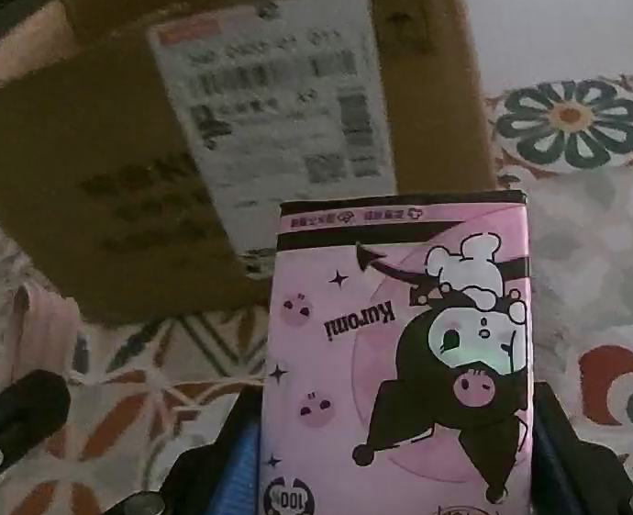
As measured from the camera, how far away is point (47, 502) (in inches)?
9.59

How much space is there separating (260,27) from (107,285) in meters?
0.165

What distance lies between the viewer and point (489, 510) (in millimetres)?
87

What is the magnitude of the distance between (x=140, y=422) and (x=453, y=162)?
0.188 metres

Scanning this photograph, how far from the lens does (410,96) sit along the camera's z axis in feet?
0.607

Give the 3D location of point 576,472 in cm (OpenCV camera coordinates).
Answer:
(4.1, 3.5, 7.9)

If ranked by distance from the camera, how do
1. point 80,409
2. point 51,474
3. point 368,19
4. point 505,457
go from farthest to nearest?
1. point 80,409
2. point 51,474
3. point 368,19
4. point 505,457

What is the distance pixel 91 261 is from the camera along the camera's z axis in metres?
0.265

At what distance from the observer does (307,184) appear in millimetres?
218

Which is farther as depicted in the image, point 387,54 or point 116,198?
point 116,198

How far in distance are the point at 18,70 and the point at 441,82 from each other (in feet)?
0.767

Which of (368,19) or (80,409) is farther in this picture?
(80,409)

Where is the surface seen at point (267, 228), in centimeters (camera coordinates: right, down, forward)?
(-2.1, -1.2, 23.7)

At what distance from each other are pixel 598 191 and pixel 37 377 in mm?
259

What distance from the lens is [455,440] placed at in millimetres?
93

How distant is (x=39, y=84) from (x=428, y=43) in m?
0.143

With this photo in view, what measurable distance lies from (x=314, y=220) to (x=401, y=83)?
8.7 centimetres

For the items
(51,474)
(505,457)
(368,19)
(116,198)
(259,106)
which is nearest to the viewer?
(505,457)

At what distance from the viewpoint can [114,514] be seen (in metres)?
0.078

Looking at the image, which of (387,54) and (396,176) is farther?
(396,176)

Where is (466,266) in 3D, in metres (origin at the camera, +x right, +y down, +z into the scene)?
(0.028, 0.002, 0.103)

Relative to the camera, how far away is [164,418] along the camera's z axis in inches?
10.08

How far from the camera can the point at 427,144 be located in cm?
19.9
